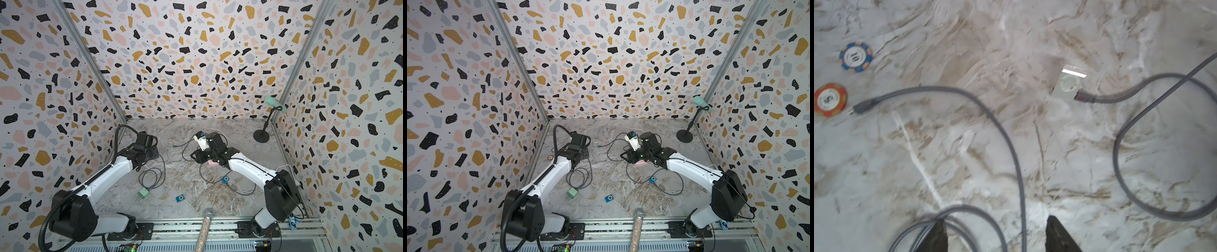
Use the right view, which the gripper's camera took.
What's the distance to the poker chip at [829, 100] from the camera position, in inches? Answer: 8.5 in.
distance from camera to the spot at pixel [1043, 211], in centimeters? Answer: 23.6 cm.
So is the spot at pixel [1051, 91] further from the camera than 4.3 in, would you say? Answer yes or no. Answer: Yes.
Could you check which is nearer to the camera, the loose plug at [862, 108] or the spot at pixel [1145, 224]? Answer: The loose plug at [862, 108].
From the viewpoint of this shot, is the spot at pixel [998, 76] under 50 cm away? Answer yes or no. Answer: Yes.
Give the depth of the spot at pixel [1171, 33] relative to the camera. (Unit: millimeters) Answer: 311 mm.
